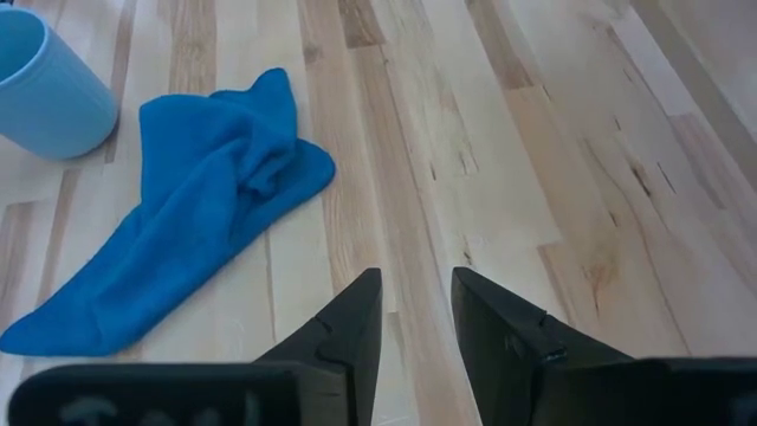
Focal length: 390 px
[request] So how far away from us is the light blue mug at pixel (59,110) in this picture? No need to be exact. Don't use digits.
[reply] two hundred ninety-five millimetres
[request] How far should the hand move laterally to line up with the light blue mug at pixel (59,110)? No need to be exact. Don't use digits.
[reply] left: two hundred fifty-nine millimetres
[request] Please tell me how far I should go up or down in the tool frame to center on the light blue mug at pixel (59,110). No need to be exact. Don't use digits.
[reply] up: twenty-eight millimetres
